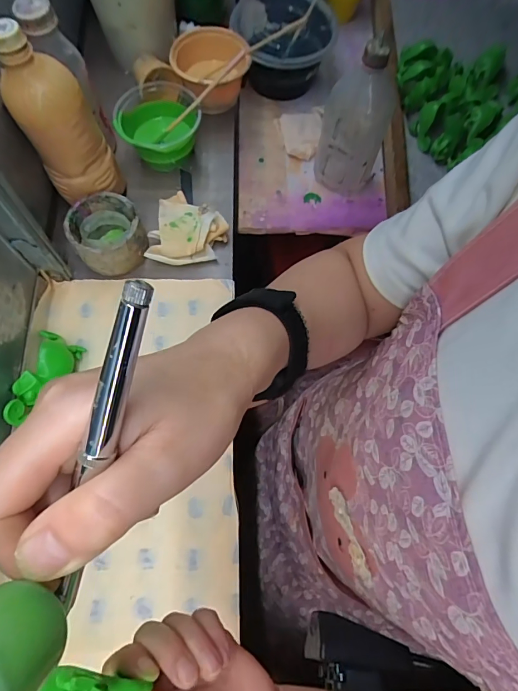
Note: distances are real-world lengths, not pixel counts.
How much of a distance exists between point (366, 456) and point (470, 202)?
0.552 feet

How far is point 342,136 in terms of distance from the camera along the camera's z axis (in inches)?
22.43

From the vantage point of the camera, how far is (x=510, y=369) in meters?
0.187

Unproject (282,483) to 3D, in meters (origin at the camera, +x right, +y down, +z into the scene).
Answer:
(0.032, 0.185, 0.541)

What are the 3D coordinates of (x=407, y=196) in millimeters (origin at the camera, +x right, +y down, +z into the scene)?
(241, -241, 658)

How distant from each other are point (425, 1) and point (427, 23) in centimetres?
5.8

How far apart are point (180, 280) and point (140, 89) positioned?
0.286 metres

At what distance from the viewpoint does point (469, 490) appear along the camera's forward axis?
0.188m

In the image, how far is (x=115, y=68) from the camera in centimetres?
74.5

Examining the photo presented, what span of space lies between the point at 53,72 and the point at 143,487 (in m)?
0.463

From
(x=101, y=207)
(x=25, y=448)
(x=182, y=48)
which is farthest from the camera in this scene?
(x=182, y=48)

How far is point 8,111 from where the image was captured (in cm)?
43.1

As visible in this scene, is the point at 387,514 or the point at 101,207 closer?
the point at 387,514

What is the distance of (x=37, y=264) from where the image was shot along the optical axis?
19.34 inches

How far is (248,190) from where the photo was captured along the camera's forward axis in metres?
0.653

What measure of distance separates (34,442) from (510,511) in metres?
0.190

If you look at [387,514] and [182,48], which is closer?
[387,514]

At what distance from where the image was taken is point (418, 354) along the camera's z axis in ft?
0.764

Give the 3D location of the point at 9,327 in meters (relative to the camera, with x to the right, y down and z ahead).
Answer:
(-0.267, -0.019, 0.433)

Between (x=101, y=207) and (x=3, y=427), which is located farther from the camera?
(x=101, y=207)

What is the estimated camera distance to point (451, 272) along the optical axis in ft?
0.734

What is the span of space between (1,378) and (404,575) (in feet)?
1.340

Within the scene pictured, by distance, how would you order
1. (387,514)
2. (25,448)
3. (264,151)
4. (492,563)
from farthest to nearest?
(264,151) → (387,514) → (492,563) → (25,448)
